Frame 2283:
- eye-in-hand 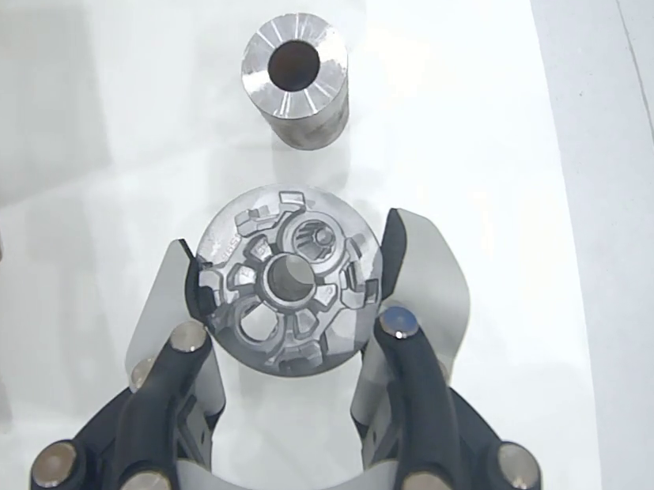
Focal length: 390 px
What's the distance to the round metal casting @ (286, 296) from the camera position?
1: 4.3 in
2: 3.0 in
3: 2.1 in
1
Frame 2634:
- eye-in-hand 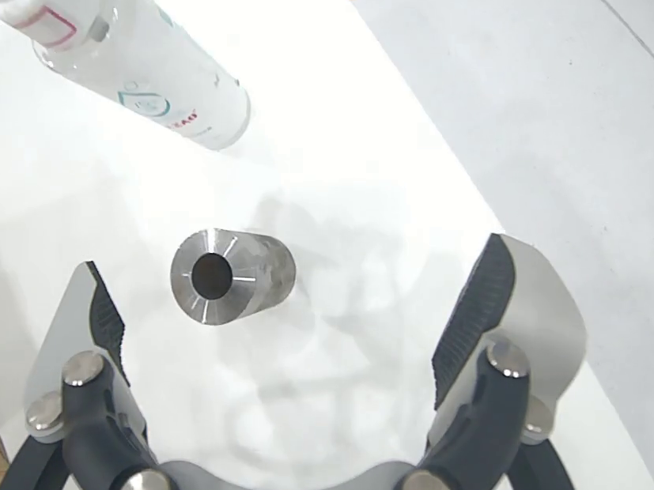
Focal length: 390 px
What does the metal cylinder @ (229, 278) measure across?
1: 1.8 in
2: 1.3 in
2
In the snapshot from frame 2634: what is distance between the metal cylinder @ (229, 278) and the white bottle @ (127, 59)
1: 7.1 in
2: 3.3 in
2
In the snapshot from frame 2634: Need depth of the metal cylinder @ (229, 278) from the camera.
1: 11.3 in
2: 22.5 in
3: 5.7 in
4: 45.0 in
3
